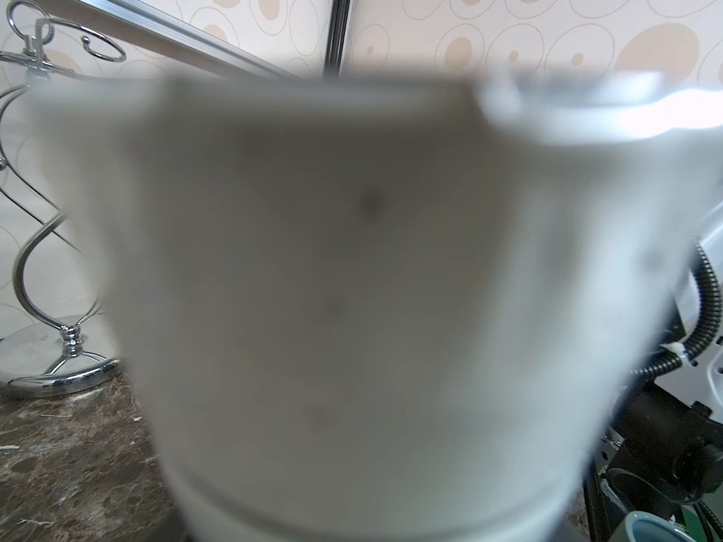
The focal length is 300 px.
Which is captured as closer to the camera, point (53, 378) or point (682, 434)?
point (682, 434)

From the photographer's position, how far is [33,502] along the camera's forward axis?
0.251 m

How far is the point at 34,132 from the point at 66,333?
0.256 metres

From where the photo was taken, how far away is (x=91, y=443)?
12.01 inches

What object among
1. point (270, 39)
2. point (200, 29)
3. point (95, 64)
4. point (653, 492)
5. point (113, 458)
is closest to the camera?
point (113, 458)

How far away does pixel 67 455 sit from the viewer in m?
0.289

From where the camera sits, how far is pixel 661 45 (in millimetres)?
504

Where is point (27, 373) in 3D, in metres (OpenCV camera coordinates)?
(-0.380, 0.109, 0.339)

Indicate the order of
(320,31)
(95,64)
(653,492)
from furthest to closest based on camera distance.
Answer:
1. (320,31)
2. (95,64)
3. (653,492)

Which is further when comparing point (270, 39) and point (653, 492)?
point (270, 39)

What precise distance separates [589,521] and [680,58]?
26.10 inches

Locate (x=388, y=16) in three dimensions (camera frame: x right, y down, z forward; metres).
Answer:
(0.063, -0.564, 0.715)

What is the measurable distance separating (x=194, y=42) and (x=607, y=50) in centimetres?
71.1

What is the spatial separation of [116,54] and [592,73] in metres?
0.788

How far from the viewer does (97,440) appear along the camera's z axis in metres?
0.308

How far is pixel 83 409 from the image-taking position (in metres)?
0.335

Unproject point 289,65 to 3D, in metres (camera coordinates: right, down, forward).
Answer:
(-0.166, -0.446, 0.697)

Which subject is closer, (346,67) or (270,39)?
(270,39)

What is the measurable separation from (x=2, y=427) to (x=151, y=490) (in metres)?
0.174

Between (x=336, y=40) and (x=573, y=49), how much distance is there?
0.529 metres

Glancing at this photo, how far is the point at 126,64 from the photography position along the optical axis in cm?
45.3

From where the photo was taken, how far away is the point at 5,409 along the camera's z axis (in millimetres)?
316

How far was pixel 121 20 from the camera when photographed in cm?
41.0
